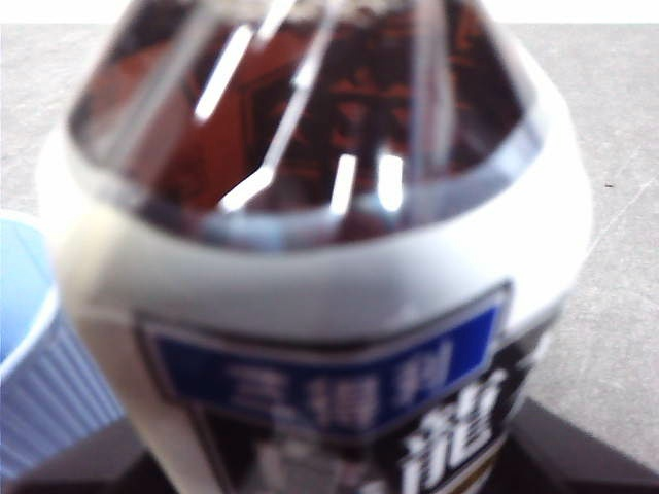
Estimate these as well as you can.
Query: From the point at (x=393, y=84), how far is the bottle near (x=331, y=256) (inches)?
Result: approximately 6.3 in
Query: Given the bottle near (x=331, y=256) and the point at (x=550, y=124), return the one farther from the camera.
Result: the point at (x=550, y=124)
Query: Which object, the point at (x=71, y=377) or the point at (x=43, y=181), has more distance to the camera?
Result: the point at (x=43, y=181)
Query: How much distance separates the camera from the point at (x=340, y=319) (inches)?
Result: approximately 3.8 in
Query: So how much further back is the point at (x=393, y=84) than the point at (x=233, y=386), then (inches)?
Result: approximately 6.4 in
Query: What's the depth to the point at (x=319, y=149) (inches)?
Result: approximately 6.6 in
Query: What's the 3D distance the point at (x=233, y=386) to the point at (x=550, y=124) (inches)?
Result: approximately 14.8 in
